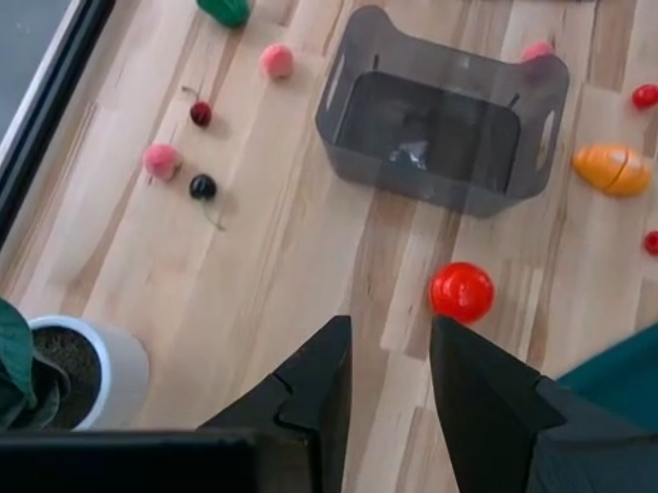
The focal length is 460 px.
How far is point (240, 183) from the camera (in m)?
0.446
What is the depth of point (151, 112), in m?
0.458
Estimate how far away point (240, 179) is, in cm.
44.7
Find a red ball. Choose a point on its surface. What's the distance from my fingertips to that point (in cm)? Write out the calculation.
Where the fingertips would meet: at (399, 340), depth ≈ 11.0 cm
Red ball: at (462, 291), depth ≈ 39.3 cm
Forward = object depth − fingertip depth = 39.3 − 11.0 = 28.3 cm
Right of the fingertips ≈ 8.0 cm
Down from the fingertips ≈ 0.8 cm
Total distance = √(forward² + right² + down²) = √(28.3² + 8.0² + 0.8²) = 29.4 cm
